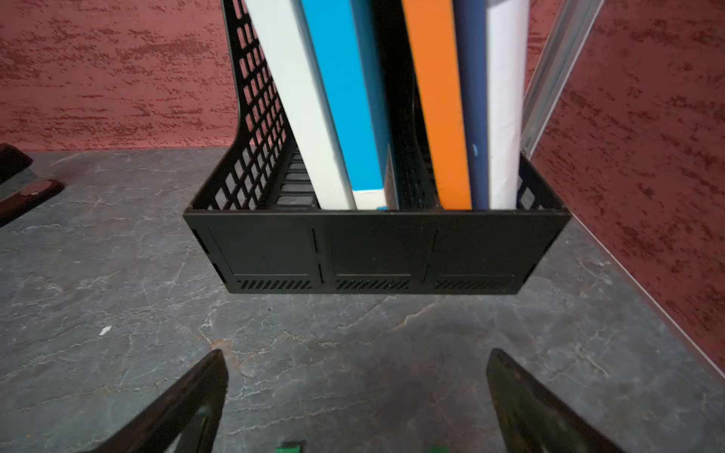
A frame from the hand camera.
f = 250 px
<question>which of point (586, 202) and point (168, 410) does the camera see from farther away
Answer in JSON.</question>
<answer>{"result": "point (586, 202)"}</answer>
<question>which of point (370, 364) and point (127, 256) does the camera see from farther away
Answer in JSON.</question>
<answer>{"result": "point (127, 256)"}</answer>
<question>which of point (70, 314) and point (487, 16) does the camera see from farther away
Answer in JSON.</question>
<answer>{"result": "point (70, 314)"}</answer>
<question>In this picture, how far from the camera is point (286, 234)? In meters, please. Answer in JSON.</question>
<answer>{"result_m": 0.176}</answer>
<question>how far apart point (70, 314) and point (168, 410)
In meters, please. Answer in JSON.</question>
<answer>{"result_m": 0.247}</answer>
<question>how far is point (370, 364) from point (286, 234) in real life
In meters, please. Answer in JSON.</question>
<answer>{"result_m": 0.107}</answer>
